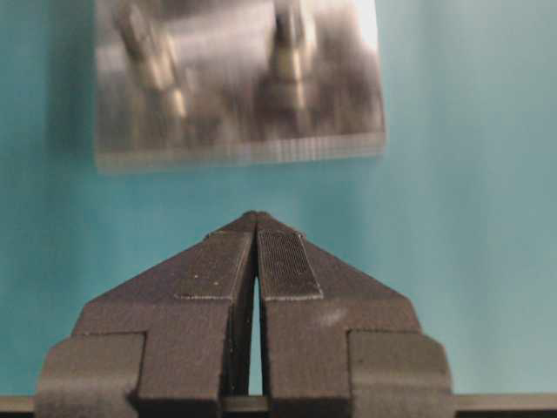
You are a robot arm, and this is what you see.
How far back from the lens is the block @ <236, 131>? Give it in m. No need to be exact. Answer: 0.28 meters.
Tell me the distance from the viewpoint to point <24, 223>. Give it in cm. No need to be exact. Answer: 30 centimeters.
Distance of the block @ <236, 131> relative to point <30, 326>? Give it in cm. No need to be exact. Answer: 15 centimeters.
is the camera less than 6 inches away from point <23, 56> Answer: No.
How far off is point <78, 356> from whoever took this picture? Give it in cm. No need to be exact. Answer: 8 centimeters.
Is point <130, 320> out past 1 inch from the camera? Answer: Yes.
